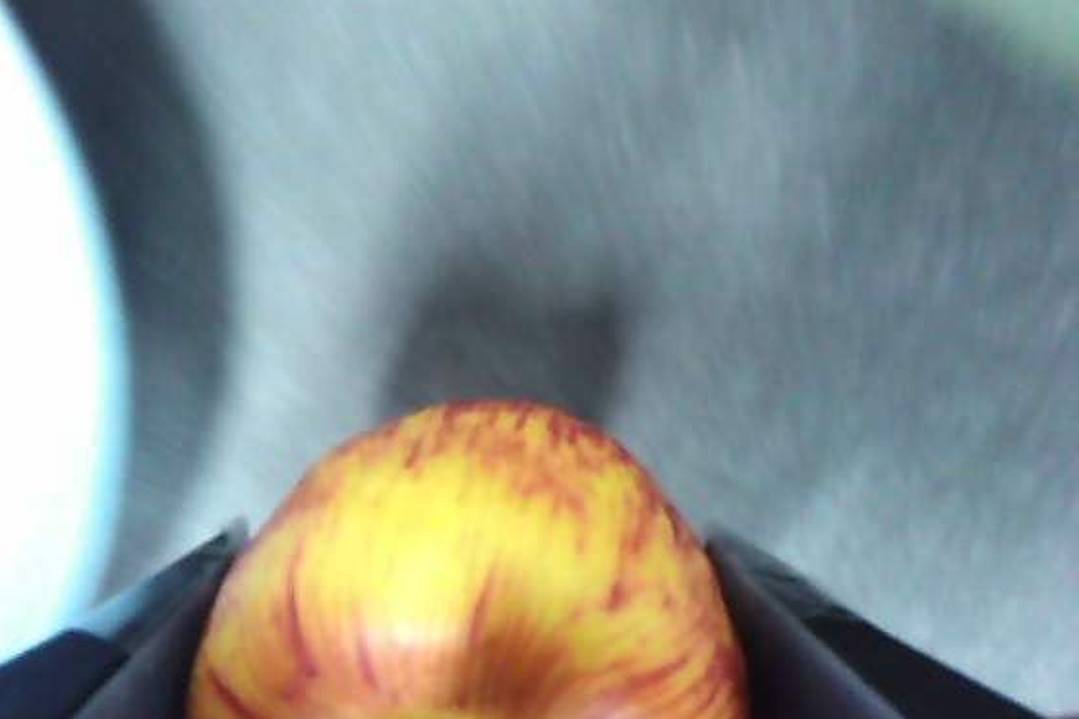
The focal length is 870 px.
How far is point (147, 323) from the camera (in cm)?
16.3
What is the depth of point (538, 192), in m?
0.155
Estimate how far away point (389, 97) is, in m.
0.153
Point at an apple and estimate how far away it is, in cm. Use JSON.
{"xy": [474, 596], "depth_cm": 8.6}
